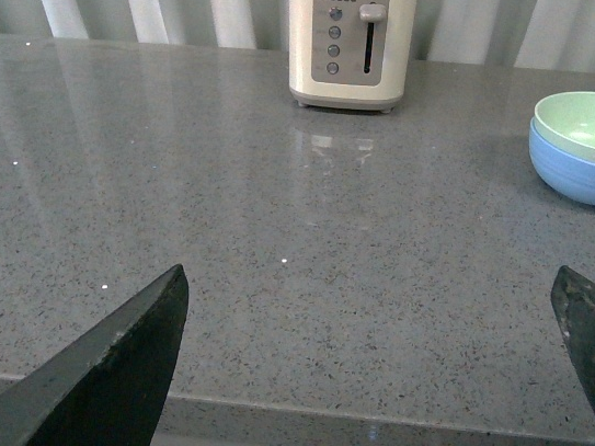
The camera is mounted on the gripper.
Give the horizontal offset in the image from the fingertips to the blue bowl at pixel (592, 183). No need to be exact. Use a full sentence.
The horizontal offset in the image from the tool tip to the blue bowl at pixel (592, 183) is 22 centimeters right.
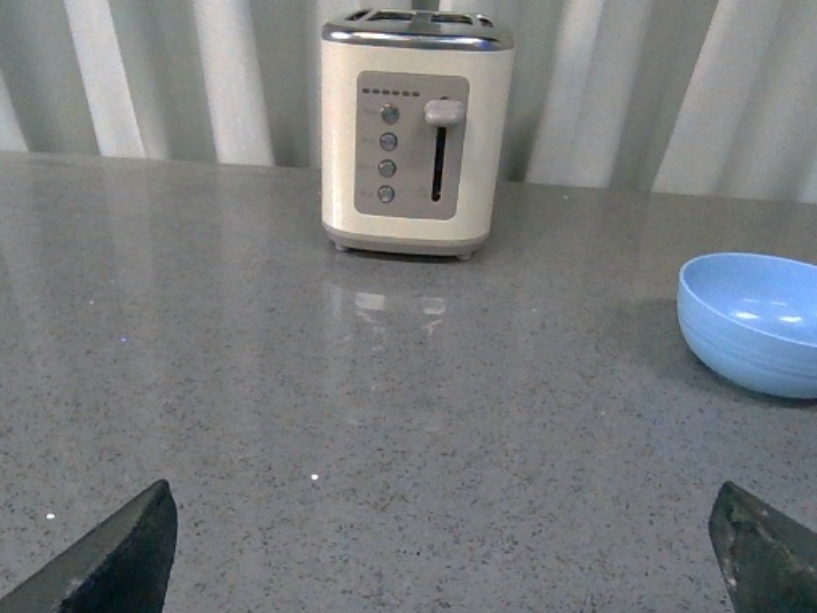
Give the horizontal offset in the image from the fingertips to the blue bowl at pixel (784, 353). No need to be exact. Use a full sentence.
The horizontal offset in the image from the tool tip to the blue bowl at pixel (784, 353) is 22 centimeters right.
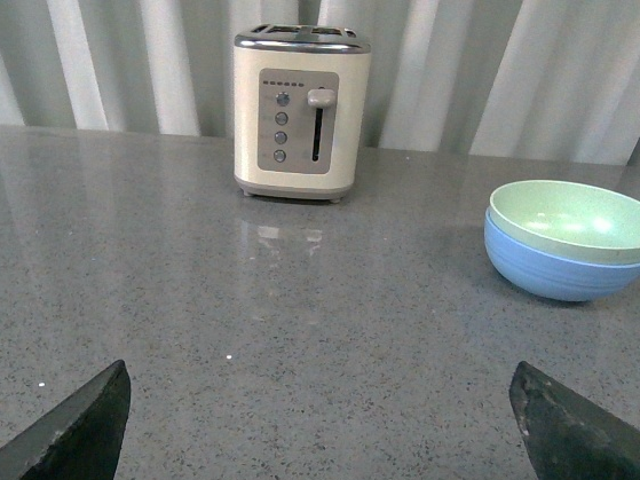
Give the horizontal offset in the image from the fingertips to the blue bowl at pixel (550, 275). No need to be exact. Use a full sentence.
The horizontal offset in the image from the tool tip to the blue bowl at pixel (550, 275) is 22 centimeters right.
